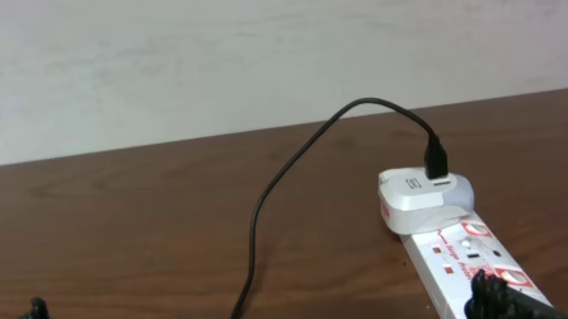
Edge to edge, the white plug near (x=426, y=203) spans 3 inches.
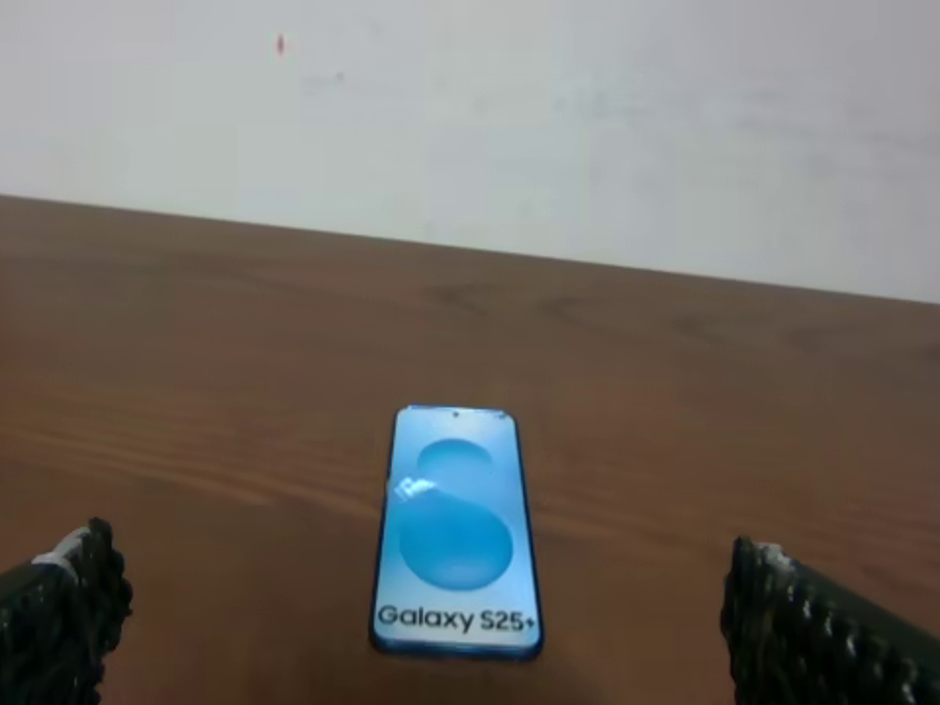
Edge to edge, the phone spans 3 inches.
